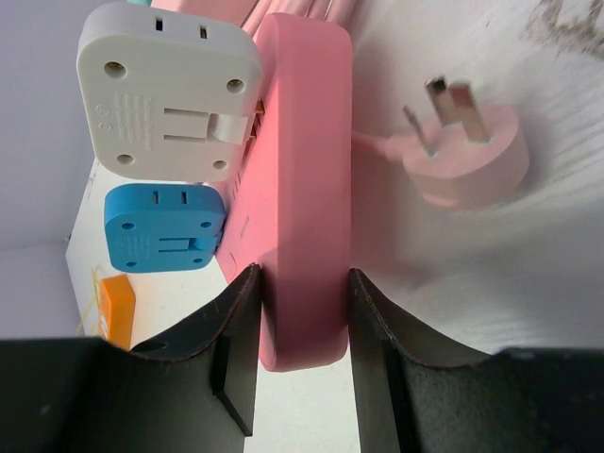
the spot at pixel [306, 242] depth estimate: 130 mm
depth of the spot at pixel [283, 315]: 131 mm
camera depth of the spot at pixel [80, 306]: 840 mm
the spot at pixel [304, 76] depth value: 124 mm
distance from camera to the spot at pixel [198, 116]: 124 mm
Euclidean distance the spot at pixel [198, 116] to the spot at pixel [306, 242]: 56 mm
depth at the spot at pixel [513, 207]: 130 mm
